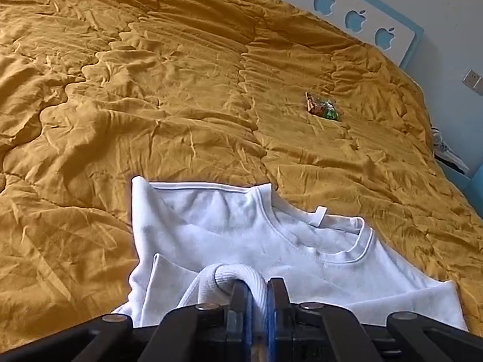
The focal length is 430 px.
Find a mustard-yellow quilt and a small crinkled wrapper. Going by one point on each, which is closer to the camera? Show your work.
Mustard-yellow quilt: pixel (4, 124), depth ≈ 44.4 cm
Small crinkled wrapper: pixel (321, 105), depth ≈ 129.0 cm
Comparison: 44.4 < 129.0
Closer to the camera: mustard-yellow quilt
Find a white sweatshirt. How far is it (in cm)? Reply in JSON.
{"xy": [254, 238], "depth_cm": 52.7}
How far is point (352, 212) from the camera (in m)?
0.70
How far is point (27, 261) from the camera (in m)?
0.32
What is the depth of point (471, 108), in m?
2.23
